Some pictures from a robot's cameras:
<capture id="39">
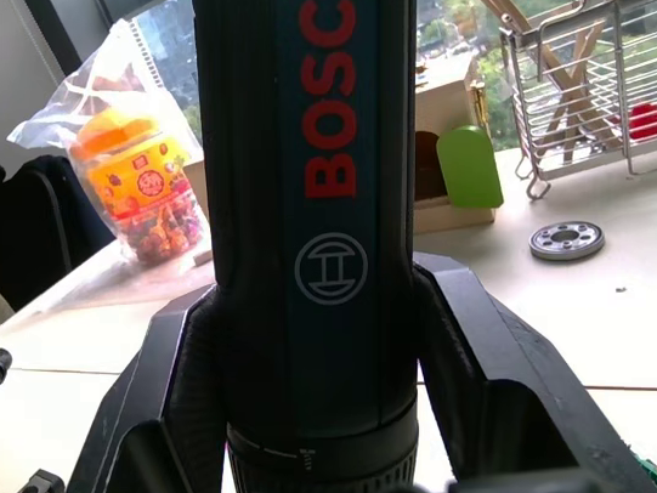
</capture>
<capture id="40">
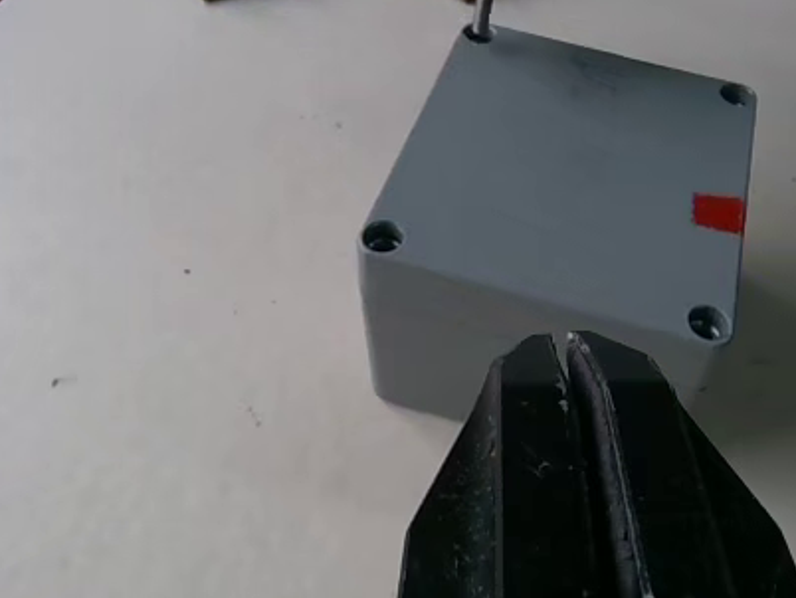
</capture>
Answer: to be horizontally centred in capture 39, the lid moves right.
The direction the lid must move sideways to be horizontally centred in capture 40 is left.
